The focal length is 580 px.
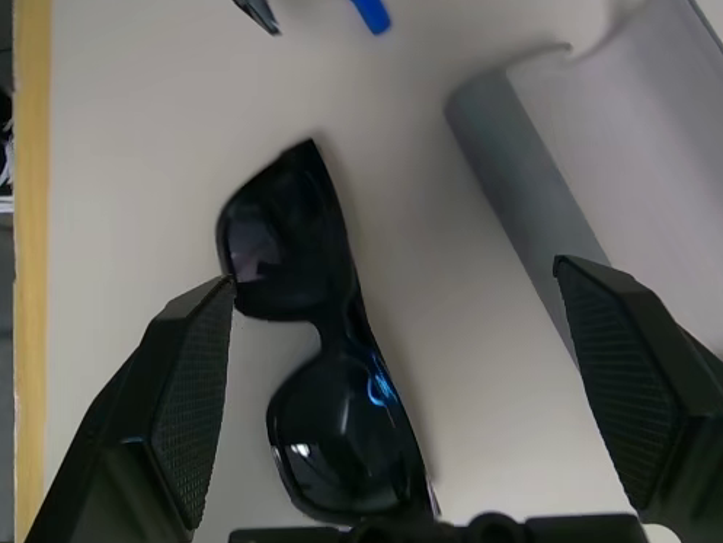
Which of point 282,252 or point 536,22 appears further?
point 536,22

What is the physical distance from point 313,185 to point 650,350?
0.152 m

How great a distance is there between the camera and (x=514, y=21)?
261 mm

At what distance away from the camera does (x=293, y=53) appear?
252 millimetres

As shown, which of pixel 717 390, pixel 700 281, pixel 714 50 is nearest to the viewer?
pixel 717 390

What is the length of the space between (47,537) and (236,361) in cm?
15.7

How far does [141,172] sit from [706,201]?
0.236 meters

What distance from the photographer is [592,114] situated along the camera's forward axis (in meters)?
0.251

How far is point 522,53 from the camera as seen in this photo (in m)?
0.258

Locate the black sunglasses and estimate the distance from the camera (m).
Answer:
(316,396), 0.207 m

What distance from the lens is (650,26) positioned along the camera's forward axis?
0.228 metres

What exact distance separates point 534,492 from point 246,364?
12.1 centimetres

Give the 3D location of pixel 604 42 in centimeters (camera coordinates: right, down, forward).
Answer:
(11.2, -10.5, 26.1)

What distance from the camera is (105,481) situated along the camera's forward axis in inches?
3.00

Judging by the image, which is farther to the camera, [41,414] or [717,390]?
[41,414]

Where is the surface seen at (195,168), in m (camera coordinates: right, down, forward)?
(-0.070, -0.044, 0.239)

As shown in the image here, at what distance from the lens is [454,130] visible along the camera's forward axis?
0.244 m

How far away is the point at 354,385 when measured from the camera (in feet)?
0.669
